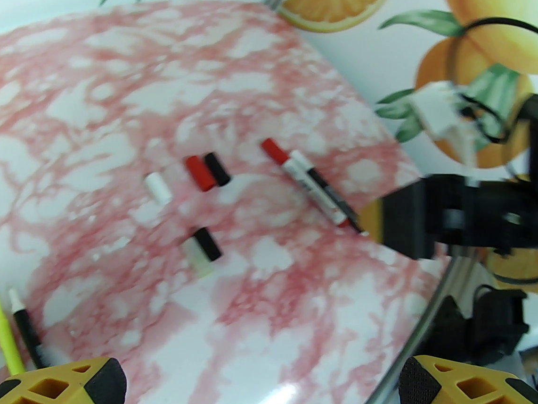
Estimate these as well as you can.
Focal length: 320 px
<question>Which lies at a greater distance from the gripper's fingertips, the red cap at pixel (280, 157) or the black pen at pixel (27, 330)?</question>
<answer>The red cap</answer>
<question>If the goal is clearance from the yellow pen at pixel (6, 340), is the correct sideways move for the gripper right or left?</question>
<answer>Right</answer>
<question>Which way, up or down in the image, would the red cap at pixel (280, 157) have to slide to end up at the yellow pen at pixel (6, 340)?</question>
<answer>Down</answer>
